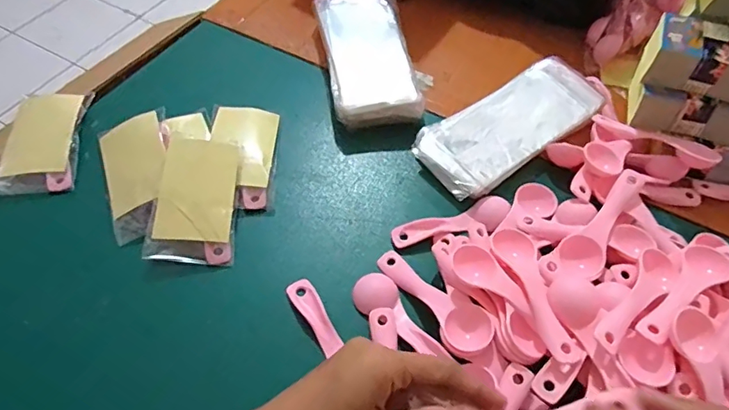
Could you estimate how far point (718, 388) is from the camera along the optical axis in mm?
323

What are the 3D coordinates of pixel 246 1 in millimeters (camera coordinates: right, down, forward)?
(-148, -256, 630)

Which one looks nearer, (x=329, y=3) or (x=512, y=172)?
(x=512, y=172)

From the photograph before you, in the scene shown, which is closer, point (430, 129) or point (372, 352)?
point (372, 352)

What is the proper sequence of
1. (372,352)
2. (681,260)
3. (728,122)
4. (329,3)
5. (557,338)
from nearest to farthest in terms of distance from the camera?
(372,352), (557,338), (681,260), (728,122), (329,3)

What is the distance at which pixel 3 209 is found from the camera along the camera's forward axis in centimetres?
44.0

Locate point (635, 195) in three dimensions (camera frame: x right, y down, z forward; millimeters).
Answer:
(233, -8, 422)

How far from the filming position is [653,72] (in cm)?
43.1

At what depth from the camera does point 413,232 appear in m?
0.435

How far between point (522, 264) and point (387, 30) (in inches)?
11.70

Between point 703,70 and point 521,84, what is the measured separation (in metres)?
0.157

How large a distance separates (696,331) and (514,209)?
0.163 meters

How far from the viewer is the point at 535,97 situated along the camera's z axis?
49.7 cm

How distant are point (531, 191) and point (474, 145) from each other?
68 millimetres

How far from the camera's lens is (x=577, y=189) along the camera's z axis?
43.3 centimetres

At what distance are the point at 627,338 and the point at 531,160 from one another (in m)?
0.194

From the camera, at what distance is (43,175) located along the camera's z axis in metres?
0.457

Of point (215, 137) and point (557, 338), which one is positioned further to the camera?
point (215, 137)

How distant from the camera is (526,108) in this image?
490 millimetres

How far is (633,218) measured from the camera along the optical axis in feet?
1.391

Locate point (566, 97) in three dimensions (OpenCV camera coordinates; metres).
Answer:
(0.203, -0.108, 0.494)

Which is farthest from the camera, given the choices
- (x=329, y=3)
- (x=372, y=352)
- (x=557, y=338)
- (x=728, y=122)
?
(x=329, y=3)

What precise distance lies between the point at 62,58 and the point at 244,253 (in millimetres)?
1790
